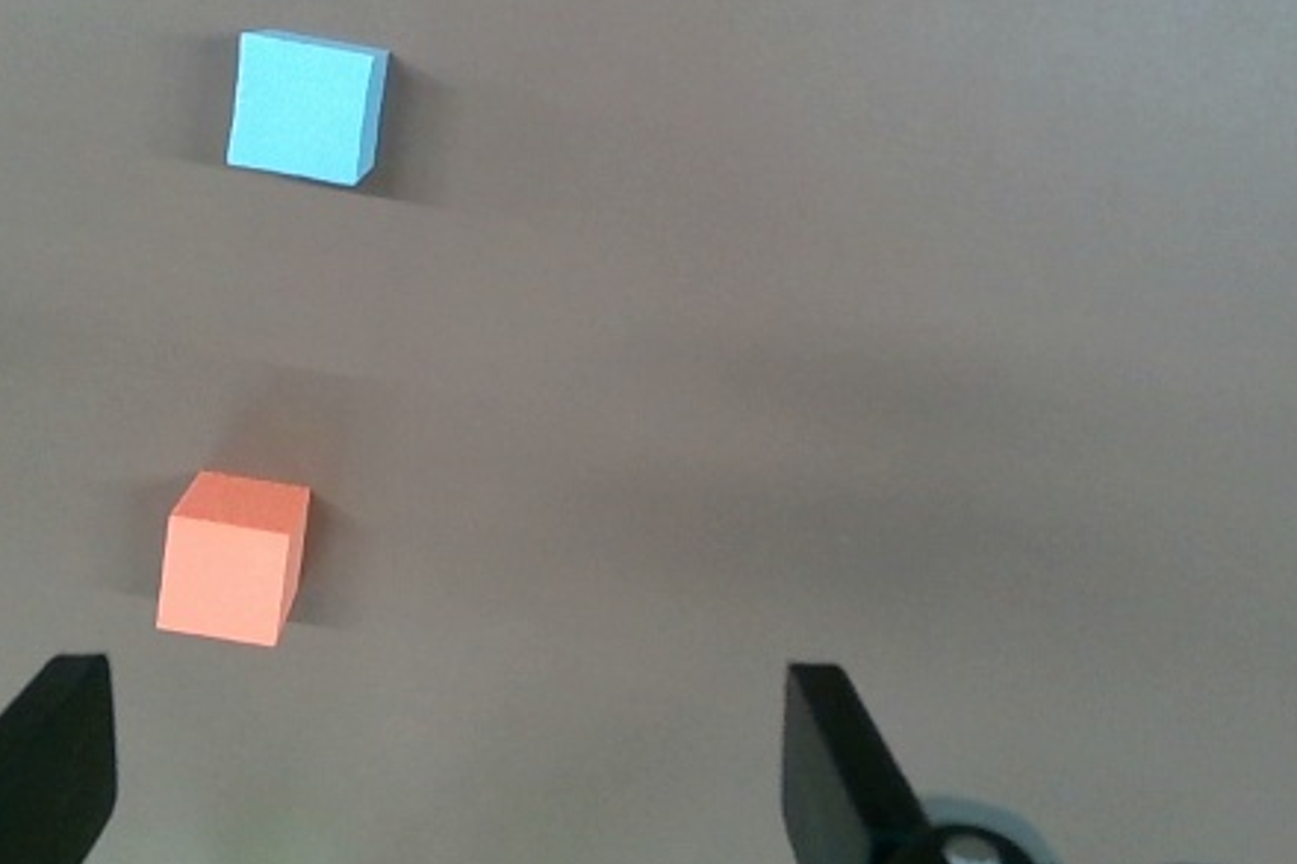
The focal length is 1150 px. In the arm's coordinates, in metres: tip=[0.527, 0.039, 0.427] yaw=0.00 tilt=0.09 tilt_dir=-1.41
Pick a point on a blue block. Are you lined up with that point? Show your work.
Blue block: at (308, 98)
Where the gripper would land: (492, 218)
Error right in the picture ≈ -0.080 m
Error up in the picture ≈ 0.065 m
Picture right, in the arm's axes = (cos(yaw), sin(yaw)) = (cos(0.00), sin(0.00)) = (1.000, 0.000)
Picture up, in the arm's axes = (-sin(yaw), cos(yaw)) = (0.000, 1.000)
Move = error right · picture right + error up · picture up = -0.080 · (1.000, 0.000) + 0.065 · (0.000, 1.000) = (-0.080, 0.065) m
New position = tip + move = (0.527, 0.039) + (-0.080, 0.065) = (0.447, 0.104) m
Length of the move = √((-0.080)² + 0.065²) = 0.103 m
Lined up (within 0.02 m)? 0.103 ≥ 0.02, so no
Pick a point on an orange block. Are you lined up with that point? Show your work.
Orange block: at (237, 532)
Where the gripper would land: (492, 218)
Error right in the picture ≈ -0.127 m
Error up in the picture ≈ -0.145 m
Picture right, in the arm's axes = (cos(yaw), sin(yaw)) = (cos(0.00), sin(0.00)) = (1.000, 0.000)
Picture up, in the arm's axes = (-sin(yaw), cos(yaw)) = (0.000, 1.000)
Move = error right · picture right + error up · picture up = -0.127 · (1.000, 0.000) + (-0.145) · (0.000, 1.000) = (-0.127, -0.145) m
New position = tip + move = (0.527, 0.039) + (-0.127, -0.145) = (0.400, -0.106) m
Length of the move = √((-0.127)² + (-0.145)²) = 0.193 m
Lined up (within 0.02 m)? 0.193 ≥ 0.02, so no
